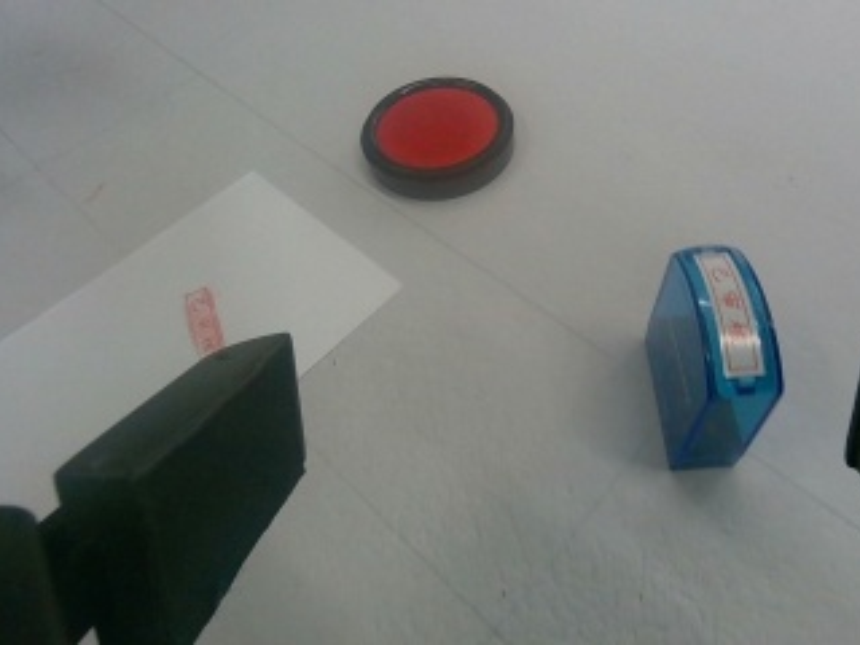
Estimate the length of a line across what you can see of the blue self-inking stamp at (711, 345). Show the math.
Real size ≈ 6.6 cm
Edges: (693, 248), (733, 462)
Size in the image = sqrt((733 - 693)^2 + (462 - 248)^2) = 218 px
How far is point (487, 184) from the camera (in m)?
0.256
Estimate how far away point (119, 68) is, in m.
0.320
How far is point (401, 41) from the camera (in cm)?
31.9
